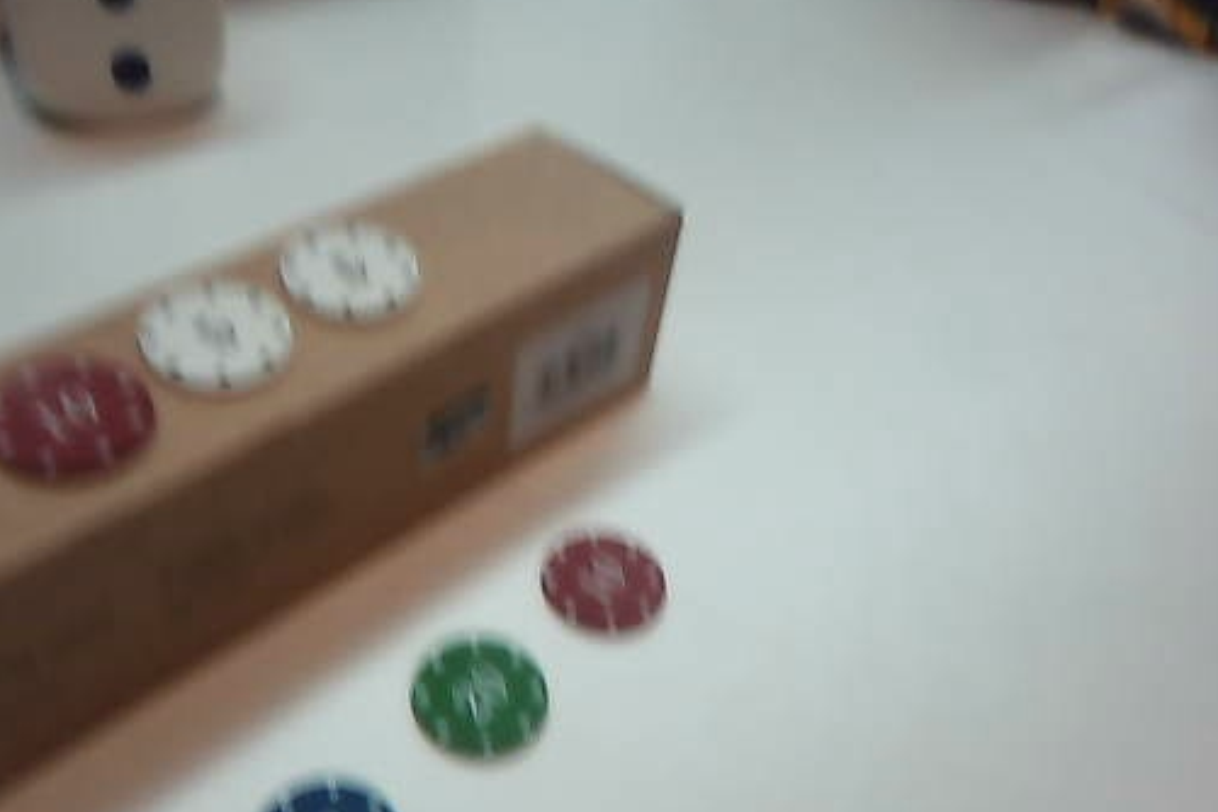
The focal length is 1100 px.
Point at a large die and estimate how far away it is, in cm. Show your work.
Location: (98, 49)
Edge pixels: (10, 52), (222, 52)
Size in the image = 222 − 10 = 212 px
Actual size ≈ 8.2 cm
Depth = focal length × actual size ÷ size in the image = 1100 × 8.2 ÷ 212 = 42.5 cm
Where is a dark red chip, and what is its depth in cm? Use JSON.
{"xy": [64, 414], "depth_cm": 26.6}
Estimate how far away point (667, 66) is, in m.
0.549
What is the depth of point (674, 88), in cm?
53.5
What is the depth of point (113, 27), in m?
0.437
